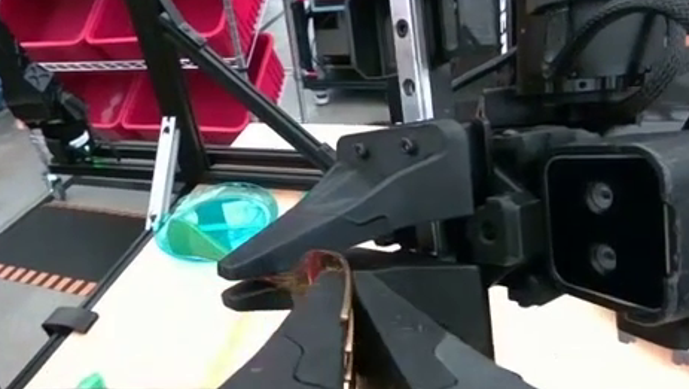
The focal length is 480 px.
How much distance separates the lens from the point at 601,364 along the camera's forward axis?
399 millimetres

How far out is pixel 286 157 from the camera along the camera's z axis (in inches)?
26.65

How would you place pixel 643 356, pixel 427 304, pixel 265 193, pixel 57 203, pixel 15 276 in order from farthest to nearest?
pixel 57 203, pixel 15 276, pixel 265 193, pixel 643 356, pixel 427 304

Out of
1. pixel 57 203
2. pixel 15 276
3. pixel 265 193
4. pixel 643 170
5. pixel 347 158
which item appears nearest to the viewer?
pixel 643 170

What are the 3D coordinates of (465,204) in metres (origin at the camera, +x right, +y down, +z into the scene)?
(0.036, 0.003, 0.151)

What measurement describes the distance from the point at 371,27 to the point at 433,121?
60mm

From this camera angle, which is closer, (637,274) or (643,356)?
(637,274)

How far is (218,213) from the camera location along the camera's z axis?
61.4 cm

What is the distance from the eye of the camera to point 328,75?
279.2 centimetres

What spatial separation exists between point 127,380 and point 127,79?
167.0 centimetres

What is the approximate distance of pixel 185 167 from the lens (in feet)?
2.188

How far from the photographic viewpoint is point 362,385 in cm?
8.8

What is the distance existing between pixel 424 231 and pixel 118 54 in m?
1.820

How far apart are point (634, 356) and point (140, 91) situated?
185.3cm

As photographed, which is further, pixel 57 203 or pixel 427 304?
pixel 57 203

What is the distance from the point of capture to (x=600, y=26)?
6.93 inches

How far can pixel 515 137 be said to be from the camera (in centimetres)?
15.8

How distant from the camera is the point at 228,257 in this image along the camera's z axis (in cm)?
14.1

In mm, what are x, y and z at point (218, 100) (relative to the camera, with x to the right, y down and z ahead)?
(-443, -326, 1648)

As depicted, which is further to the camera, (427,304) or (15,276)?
(15,276)

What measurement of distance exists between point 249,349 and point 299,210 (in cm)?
32.2

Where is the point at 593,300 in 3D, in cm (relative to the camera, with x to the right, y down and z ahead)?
(7.2, 3.1, 14.7)

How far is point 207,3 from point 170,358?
4.726 feet
